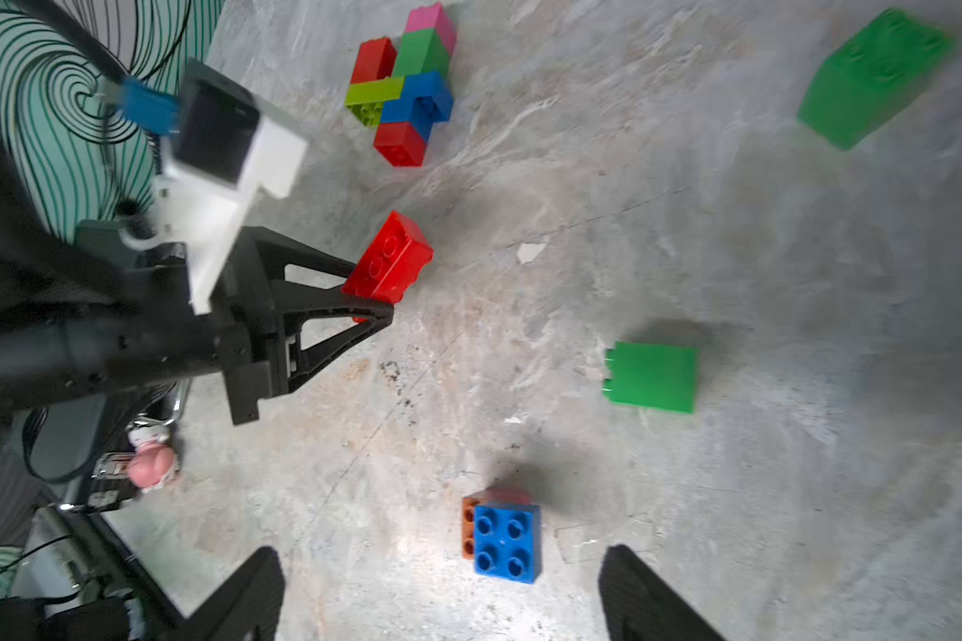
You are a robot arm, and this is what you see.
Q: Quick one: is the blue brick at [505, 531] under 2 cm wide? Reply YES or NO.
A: NO
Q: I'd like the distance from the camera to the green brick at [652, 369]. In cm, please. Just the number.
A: 20.9
